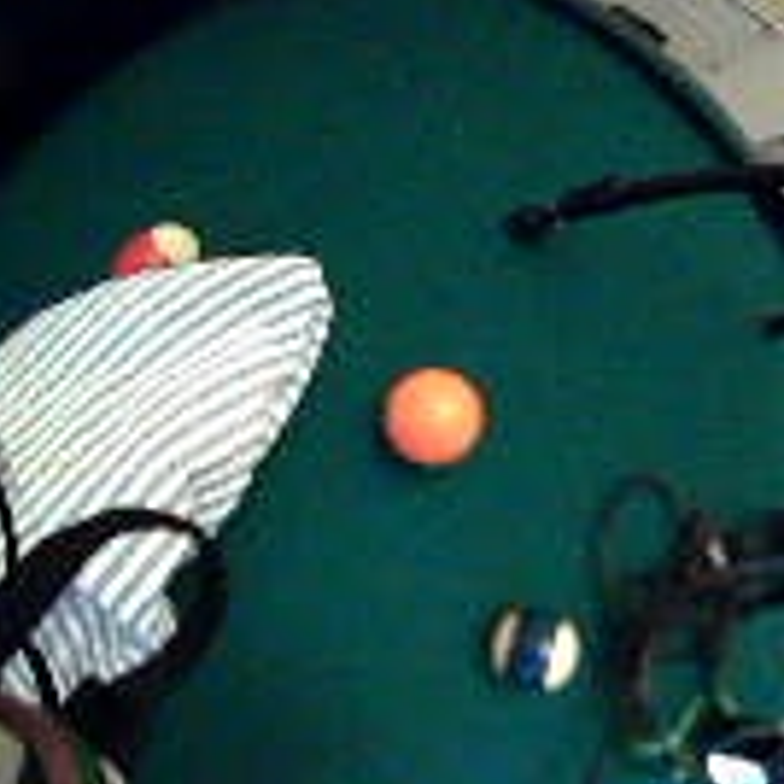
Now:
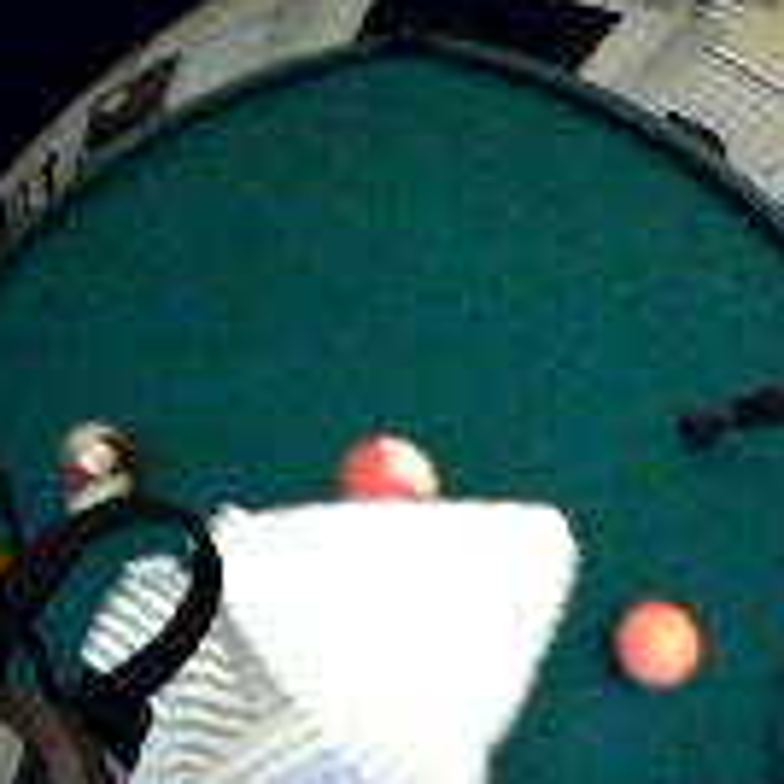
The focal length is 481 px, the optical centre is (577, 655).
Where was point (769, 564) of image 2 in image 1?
[595, 367]
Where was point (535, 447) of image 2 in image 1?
[329, 228]
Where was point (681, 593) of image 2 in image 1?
[479, 377]
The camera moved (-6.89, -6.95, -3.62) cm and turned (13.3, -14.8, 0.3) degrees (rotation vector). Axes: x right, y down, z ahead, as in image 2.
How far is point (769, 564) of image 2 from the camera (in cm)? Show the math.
Same point in image 1: (595, 367)
Lens distortion: too large to triangulate
Depth: about 42.2 cm
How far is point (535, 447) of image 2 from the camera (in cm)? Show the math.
Same point in image 1: (329, 228)
Lens distortion: too large to triangulate
Depth: about 32.7 cm
